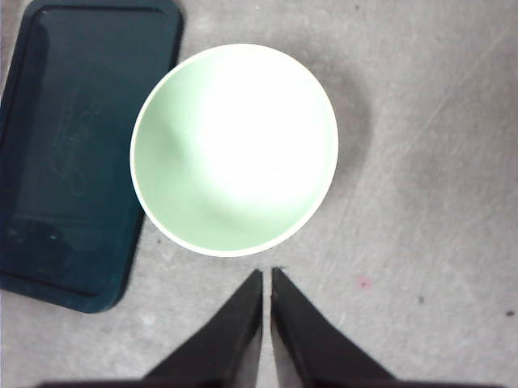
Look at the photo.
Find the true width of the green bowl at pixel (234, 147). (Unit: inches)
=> Close to 5.4 inches.
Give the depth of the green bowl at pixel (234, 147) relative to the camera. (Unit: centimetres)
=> I'd say 28.9 centimetres.
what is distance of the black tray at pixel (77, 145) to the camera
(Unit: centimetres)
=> The black tray at pixel (77, 145) sits about 31.2 centimetres away.
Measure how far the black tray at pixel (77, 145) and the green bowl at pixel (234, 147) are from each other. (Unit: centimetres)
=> That's roughly 13.6 centimetres.
